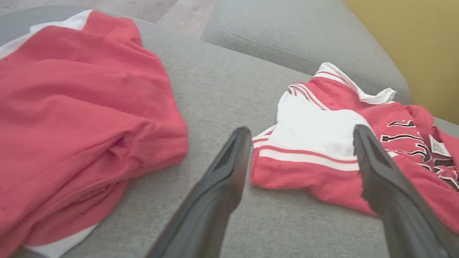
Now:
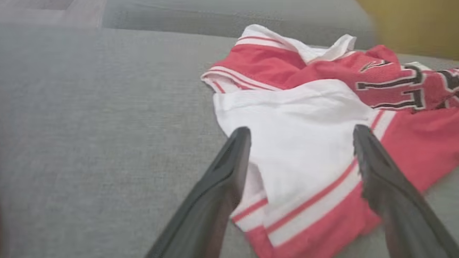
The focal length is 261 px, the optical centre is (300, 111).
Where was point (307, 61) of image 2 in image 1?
[361, 99]
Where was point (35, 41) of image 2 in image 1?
[186, 44]
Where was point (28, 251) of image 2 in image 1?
[202, 156]
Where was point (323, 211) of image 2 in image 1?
hidden
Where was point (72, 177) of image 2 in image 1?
[222, 126]
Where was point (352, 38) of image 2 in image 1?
[393, 91]
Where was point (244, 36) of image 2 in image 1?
[321, 70]
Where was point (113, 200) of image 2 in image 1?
hidden
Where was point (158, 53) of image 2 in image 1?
[261, 70]
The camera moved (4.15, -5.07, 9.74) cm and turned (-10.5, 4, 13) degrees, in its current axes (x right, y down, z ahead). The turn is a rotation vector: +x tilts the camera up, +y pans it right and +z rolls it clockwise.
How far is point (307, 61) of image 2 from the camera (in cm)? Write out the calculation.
Match in image 1: (361, 99)
Lens distortion: small
Without the rotation = (361, 99) rotated by (10.5, -4, -13) degrees = (334, 39)
Disparity in x = 334 − 307 = 27 px
Pixels from centre = 334 − 300 = 34 px
Depth = (focal length × move right − pixels from centre × move ahead) / disparity = (261 × 4.15 − 34 × 9.74) / 27 = (1083.15 − 331.16) / 27 = 751.99 / 27 = 27.9 cm
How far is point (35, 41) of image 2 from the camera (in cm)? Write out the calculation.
Match in image 1: (186, 44)
Lens distortion: too large to triangulate
Depth ≈ 23.2 cm
